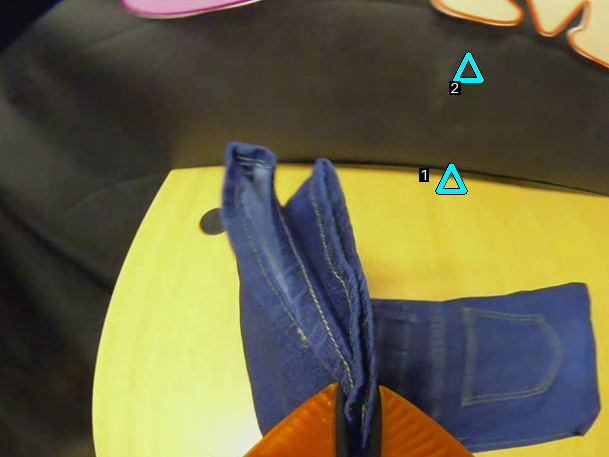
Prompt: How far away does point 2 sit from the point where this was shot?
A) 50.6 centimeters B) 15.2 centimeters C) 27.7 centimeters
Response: C

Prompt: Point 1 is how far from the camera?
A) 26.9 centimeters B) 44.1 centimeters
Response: B

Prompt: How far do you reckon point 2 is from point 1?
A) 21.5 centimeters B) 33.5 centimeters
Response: A

